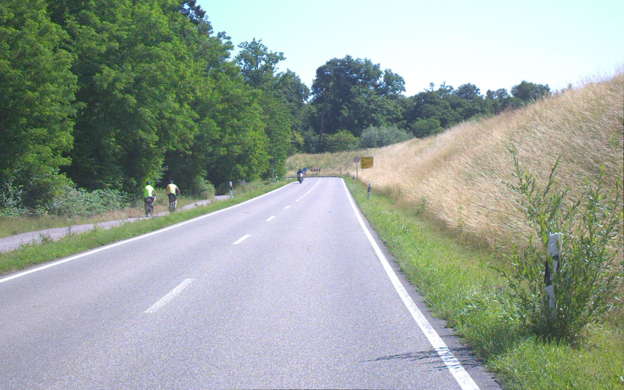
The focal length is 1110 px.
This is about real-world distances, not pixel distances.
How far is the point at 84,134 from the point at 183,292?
1327 inches

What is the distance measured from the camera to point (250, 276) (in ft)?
54.7

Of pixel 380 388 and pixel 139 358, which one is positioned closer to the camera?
pixel 380 388

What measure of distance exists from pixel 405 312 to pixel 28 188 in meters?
33.2

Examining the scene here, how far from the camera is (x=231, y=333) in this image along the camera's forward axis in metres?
10.7

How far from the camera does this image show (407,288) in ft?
49.3

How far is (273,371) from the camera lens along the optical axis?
864cm

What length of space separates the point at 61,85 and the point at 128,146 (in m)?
10.4

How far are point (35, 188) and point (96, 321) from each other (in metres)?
33.0

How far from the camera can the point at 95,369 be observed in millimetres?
8755

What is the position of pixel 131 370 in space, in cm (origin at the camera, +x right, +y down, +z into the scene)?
(-141, 141, 877)

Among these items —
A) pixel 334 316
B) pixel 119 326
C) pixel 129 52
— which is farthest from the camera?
pixel 129 52

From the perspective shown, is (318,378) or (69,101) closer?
(318,378)

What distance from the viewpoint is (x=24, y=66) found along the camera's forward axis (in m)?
43.3

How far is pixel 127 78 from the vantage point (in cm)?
5092

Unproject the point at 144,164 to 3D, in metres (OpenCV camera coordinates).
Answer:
(-8.97, -1.42, 60.31)

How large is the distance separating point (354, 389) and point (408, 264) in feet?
34.8

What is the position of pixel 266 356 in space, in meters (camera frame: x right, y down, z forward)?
(-0.37, 1.38, 9.39)

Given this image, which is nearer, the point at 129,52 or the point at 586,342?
the point at 586,342

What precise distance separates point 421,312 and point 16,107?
3406 centimetres

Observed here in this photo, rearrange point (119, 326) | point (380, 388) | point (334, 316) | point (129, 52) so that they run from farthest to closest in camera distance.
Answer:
point (129, 52), point (334, 316), point (119, 326), point (380, 388)

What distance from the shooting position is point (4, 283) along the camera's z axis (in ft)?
51.1

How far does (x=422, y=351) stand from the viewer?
9.68 meters
